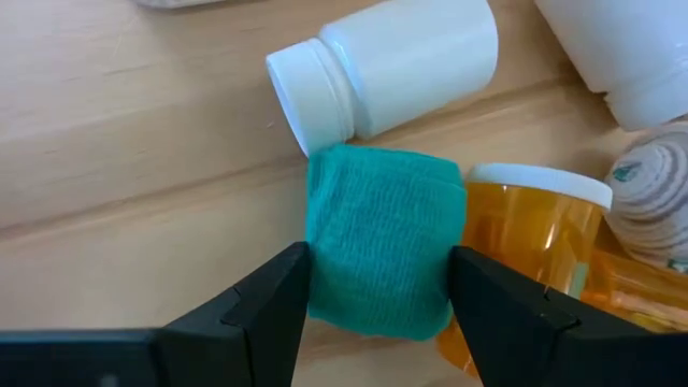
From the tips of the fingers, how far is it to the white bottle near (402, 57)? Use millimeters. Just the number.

64

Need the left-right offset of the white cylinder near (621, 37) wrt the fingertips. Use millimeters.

right: 91

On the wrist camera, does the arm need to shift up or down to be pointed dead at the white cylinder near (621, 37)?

up

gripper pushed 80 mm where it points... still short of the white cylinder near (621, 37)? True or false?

false

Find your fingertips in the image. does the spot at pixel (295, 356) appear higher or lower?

lower

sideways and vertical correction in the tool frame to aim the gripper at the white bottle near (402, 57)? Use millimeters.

right: 8 / up: 60

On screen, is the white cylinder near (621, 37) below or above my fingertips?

above

